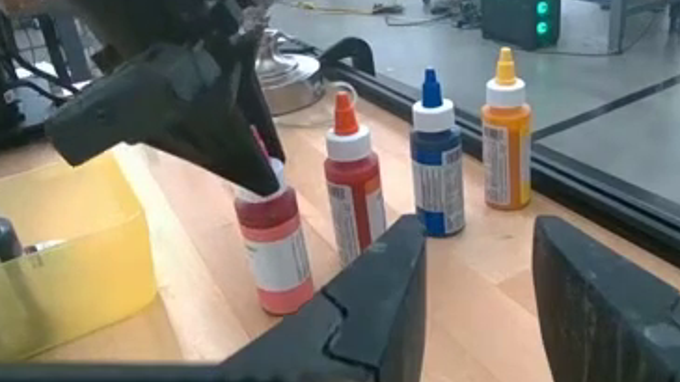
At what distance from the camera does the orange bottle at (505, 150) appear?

~42.7 cm.

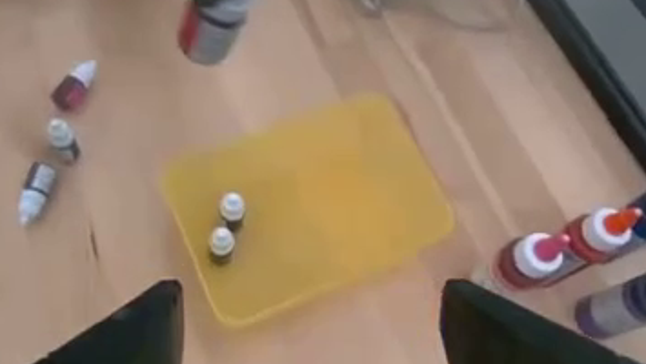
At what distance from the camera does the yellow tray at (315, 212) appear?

~48.4 cm.

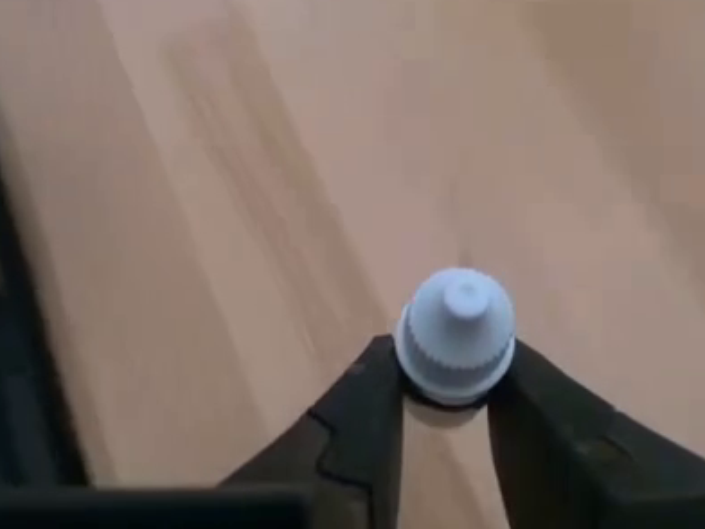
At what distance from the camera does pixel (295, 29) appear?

~21.9 cm.

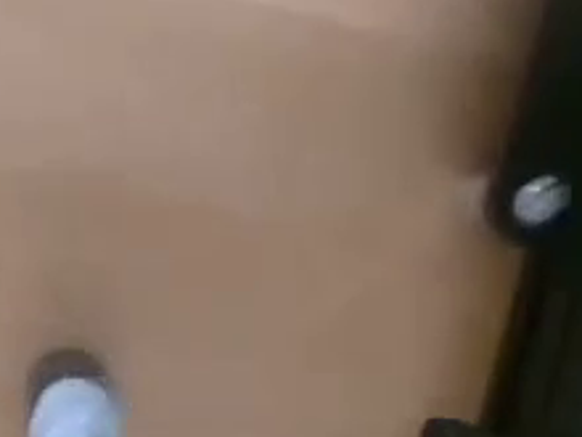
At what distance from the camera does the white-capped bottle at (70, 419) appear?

~16.2 cm.

